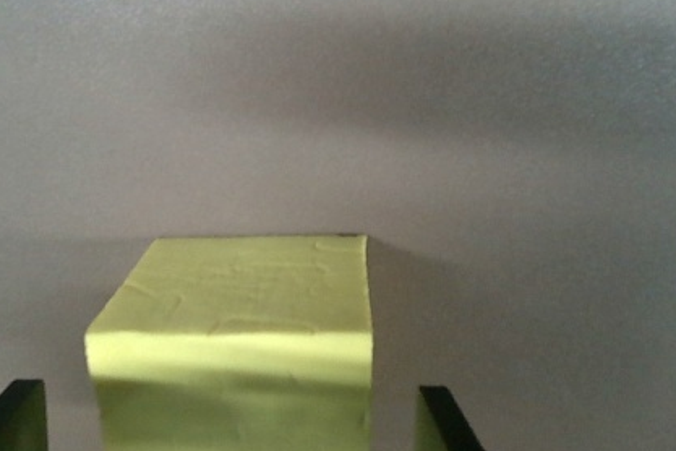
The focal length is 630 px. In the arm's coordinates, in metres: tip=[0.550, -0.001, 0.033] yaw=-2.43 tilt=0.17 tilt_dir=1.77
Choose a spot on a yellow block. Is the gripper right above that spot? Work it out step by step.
Yellow block: pixel (227, 352)
Spot straight below the gripper: (231, 418)
Gap right in the picture ≈ 0.003 m
Gap up in the picture ≈ 0.029 m
Picture right, in the arm's axes = (cos(yaw), sin(yaw)) = (cos(-2.43), sin(-2.43)) = (-0.757, -0.653)
Picture up, in the arm's axes = (-sin(yaw), cos(yaw)) = (0.653, -0.757)
Move = gap right × picture right + gap up × picture up = 0.003 × (-0.757, -0.653) + 0.029 × (0.653, -0.757) = (0.017, -0.024) m
New position = tip + move = (0.550, -0.001) + (0.017, -0.024) = (0.567, -0.025) m
Length of the move = √(0.017² + (-0.024)²) = 0.029 m
Lined up (within 0.02 m)? 0.029 ≥ 0.02, so no
